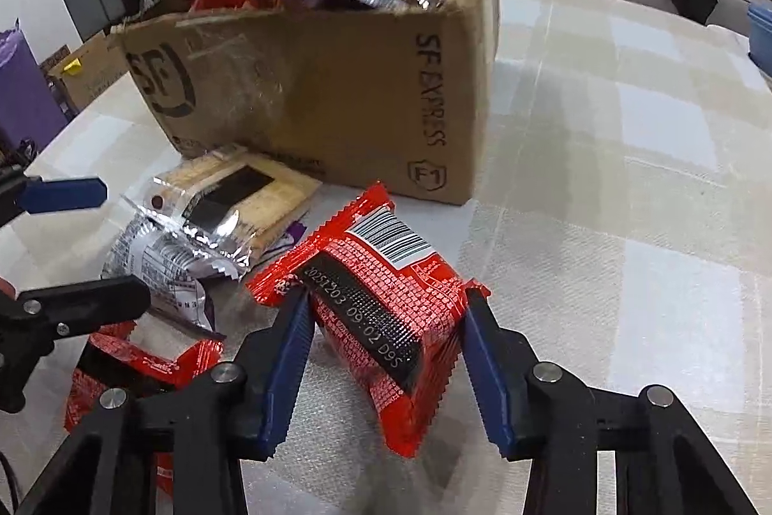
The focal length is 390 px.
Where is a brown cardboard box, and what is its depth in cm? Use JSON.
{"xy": [357, 99], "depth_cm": 16.2}
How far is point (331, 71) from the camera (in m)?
0.154
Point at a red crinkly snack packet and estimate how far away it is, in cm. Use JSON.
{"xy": [389, 303], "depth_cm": 10.8}
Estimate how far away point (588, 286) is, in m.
0.161
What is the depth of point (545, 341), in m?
0.147
